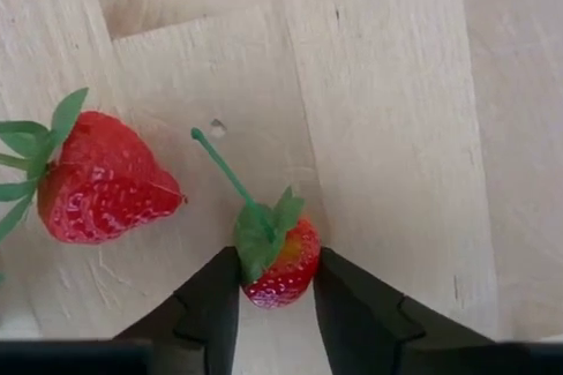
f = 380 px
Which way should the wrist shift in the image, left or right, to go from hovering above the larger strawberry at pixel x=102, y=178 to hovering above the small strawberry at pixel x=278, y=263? Right
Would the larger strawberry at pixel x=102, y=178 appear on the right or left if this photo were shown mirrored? Right
